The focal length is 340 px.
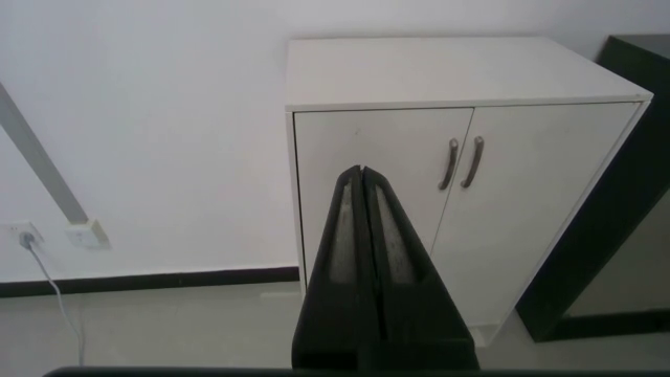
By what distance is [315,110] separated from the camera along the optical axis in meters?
0.46

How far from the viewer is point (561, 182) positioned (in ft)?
2.02

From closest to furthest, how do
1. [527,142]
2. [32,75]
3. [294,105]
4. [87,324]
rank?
[294,105] < [527,142] < [32,75] < [87,324]

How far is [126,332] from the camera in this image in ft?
3.52

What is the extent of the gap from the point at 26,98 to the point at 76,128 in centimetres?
9.9

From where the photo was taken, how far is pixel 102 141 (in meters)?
0.80

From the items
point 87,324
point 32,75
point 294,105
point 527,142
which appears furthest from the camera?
point 87,324

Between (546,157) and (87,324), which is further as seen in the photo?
(87,324)

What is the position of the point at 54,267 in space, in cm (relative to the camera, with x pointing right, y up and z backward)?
(-87.4, -23.6, -106.5)

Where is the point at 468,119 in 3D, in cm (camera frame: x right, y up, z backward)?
(19.8, 10.7, -50.3)

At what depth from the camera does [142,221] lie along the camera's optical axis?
3.199 feet

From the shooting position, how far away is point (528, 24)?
2.380 feet

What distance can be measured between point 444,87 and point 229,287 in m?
0.98

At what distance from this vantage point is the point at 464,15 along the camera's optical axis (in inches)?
27.60

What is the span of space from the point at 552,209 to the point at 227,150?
2.377ft

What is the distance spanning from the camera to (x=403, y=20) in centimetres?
69.5

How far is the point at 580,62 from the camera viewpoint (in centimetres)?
61.3

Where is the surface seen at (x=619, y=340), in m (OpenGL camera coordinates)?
(0.931, -0.485, -1.109)

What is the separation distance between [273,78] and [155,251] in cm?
68.7

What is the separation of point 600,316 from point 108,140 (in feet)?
4.76

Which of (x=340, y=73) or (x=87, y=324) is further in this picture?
(x=87, y=324)

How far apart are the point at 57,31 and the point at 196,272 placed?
2.476 ft

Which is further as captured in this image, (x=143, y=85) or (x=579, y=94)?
(x=143, y=85)
